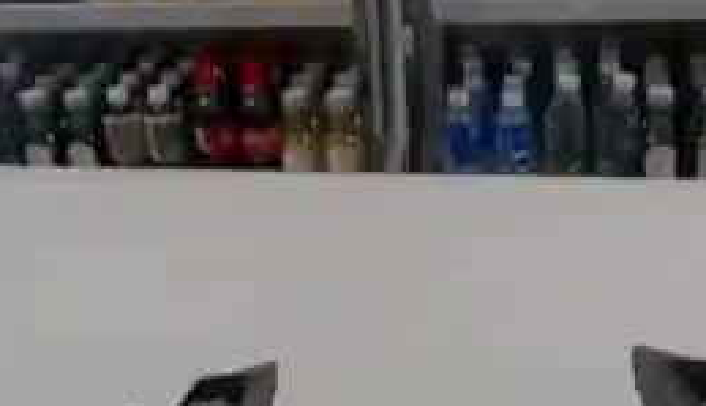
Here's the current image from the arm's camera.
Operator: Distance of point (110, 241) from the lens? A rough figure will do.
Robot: 58 cm
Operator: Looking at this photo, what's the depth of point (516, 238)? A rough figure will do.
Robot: 54 cm
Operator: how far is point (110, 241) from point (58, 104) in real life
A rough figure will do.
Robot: 102 cm
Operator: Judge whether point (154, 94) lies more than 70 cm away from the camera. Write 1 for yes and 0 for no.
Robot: 1
